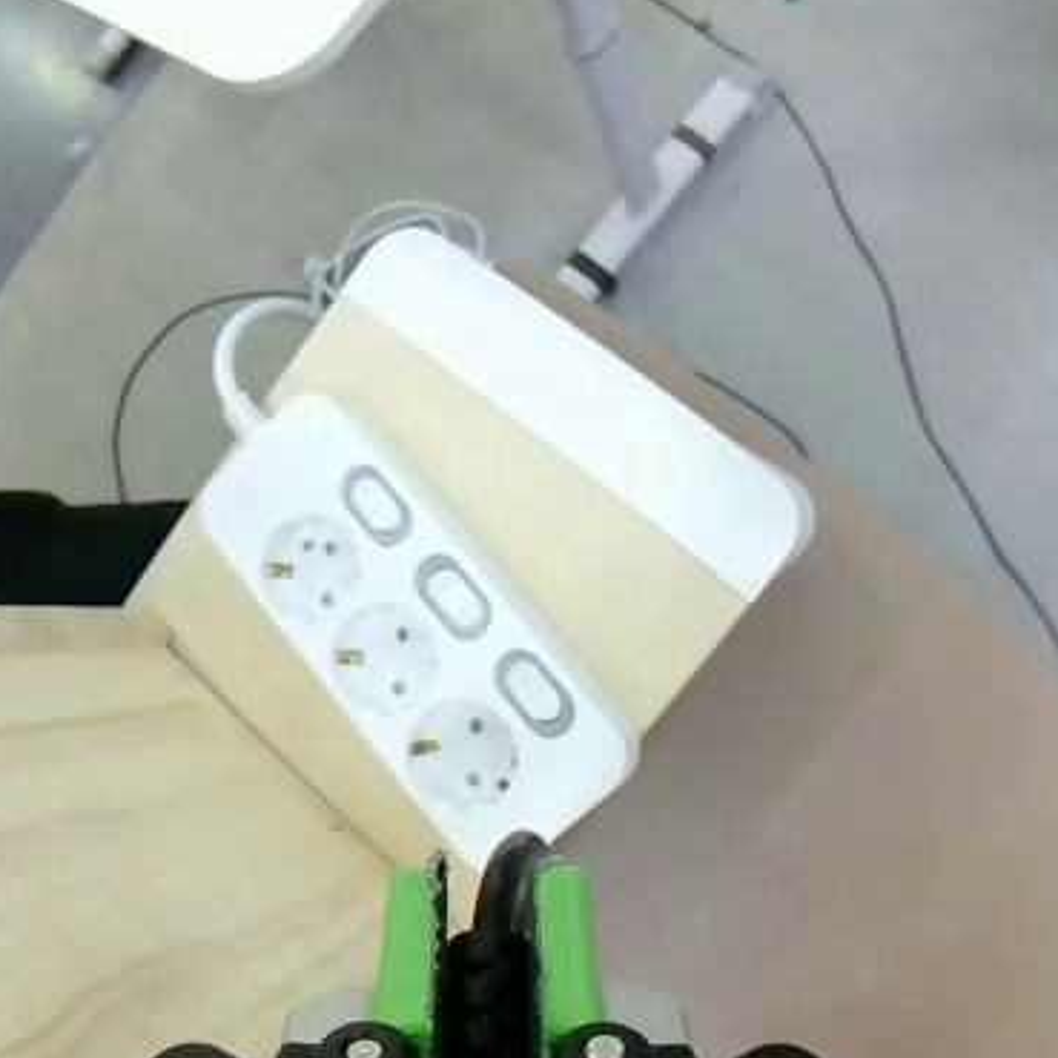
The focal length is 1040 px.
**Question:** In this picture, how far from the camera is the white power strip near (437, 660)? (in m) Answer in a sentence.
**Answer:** The white power strip near (437, 660) has a depth from the camera of 0.345 meters.

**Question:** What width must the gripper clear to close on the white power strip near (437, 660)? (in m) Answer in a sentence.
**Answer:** The width across the white power strip near (437, 660) works out to 0.072 meters.

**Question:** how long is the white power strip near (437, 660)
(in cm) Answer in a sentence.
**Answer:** The maximum extent of the white power strip near (437, 660) is roughly 17.4 centimeters.

